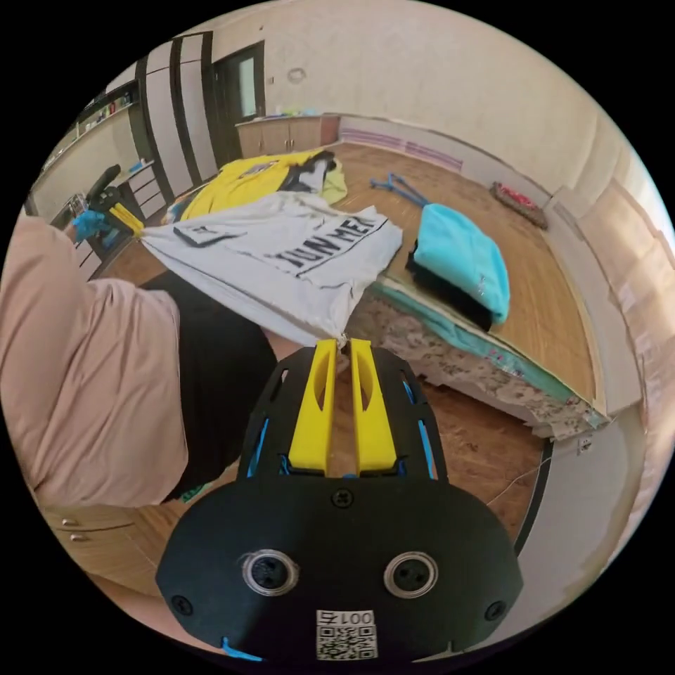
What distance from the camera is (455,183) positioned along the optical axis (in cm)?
116.1

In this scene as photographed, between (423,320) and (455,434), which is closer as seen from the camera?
(423,320)

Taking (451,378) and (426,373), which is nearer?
(451,378)

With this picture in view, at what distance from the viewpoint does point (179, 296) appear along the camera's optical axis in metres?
0.309

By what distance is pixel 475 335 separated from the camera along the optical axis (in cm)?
47.0

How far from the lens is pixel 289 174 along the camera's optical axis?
2.157 ft

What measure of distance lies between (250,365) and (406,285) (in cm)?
41.9

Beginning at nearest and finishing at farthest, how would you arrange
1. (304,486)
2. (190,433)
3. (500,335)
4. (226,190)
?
(304,486) → (190,433) → (500,335) → (226,190)

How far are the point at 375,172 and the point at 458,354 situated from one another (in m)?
1.201

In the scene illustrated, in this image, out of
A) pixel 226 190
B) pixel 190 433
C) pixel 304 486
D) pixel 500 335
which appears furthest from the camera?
pixel 226 190

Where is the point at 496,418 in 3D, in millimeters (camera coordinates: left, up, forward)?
(-912, -441, 878)

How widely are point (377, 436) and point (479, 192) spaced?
2.169 m

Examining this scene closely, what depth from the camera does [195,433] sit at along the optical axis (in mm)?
207

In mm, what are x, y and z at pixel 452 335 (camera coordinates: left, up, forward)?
(-309, 21, 487)

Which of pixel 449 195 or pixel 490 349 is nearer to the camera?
pixel 490 349

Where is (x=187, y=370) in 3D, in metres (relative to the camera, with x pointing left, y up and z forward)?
(0.214, -0.040, 0.228)

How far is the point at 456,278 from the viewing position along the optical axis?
40.1 cm

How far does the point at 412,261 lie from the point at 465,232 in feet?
0.614

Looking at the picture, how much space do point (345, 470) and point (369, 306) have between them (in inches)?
26.77

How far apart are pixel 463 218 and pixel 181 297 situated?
736 millimetres

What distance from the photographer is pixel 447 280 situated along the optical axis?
0.426 metres

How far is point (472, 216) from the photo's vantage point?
81.9cm

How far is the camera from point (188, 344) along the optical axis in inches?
9.82
